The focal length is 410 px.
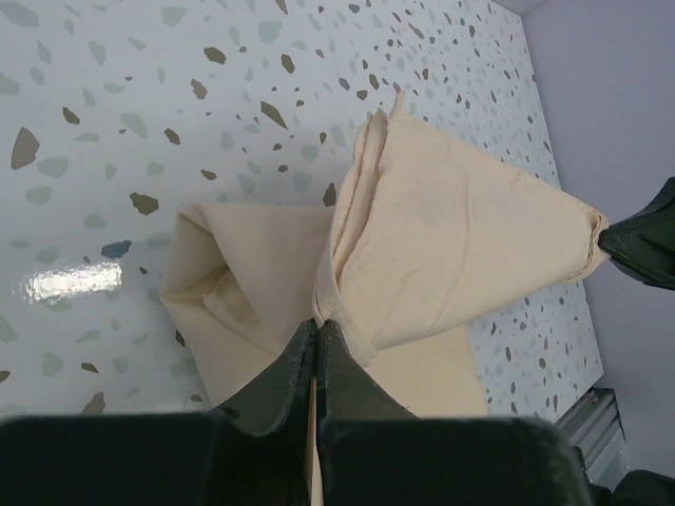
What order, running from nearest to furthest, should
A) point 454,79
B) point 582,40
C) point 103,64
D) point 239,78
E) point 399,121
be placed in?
point 399,121 → point 103,64 → point 239,78 → point 454,79 → point 582,40

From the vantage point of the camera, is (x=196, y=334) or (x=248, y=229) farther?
(x=196, y=334)

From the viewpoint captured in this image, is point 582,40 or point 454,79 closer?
point 454,79

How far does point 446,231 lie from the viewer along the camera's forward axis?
196 millimetres

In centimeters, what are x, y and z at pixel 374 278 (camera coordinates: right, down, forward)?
(1.2, 0.9, 16.5)

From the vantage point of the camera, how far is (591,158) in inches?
29.24

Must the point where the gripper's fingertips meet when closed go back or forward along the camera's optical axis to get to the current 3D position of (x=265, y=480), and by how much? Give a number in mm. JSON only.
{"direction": "back", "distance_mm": 96}

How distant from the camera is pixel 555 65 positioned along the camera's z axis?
76.6 centimetres

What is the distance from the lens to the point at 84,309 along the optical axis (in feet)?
0.841

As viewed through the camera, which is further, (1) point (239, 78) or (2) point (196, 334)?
(1) point (239, 78)

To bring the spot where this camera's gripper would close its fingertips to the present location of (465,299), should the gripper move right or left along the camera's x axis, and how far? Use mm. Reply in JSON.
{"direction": "right", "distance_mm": 67}

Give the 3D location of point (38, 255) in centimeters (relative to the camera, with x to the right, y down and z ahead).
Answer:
(-18.4, -0.1, 24.5)

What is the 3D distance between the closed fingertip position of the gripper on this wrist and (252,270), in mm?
70

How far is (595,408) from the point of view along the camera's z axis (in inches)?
28.19

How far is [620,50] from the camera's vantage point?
2.260ft

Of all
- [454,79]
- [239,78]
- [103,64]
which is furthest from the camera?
[454,79]

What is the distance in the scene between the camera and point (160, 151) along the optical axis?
303 millimetres

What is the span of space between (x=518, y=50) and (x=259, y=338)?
75.8 cm

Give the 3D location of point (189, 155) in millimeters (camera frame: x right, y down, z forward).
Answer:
(-120, -78, 316)

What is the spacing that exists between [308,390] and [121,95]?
0.290 m

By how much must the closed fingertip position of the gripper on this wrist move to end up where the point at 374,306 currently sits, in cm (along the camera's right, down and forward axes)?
(2.0, -0.5, 1.7)

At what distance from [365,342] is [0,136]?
252 millimetres

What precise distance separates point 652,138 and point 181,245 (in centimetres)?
76.7

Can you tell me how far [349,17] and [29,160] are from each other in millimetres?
363

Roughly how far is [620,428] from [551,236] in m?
0.710

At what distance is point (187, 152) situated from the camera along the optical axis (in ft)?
1.035

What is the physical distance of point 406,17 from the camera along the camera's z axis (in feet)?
1.766
